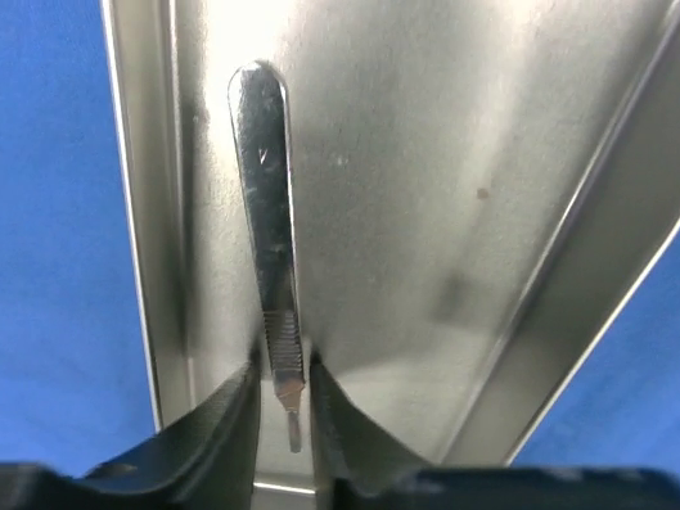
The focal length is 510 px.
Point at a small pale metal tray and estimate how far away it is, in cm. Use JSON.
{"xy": [501, 159], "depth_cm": 10.4}
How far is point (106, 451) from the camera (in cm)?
18.6
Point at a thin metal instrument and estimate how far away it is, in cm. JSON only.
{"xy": [259, 109], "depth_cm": 10.0}
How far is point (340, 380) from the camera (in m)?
0.153
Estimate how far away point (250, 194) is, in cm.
11.2
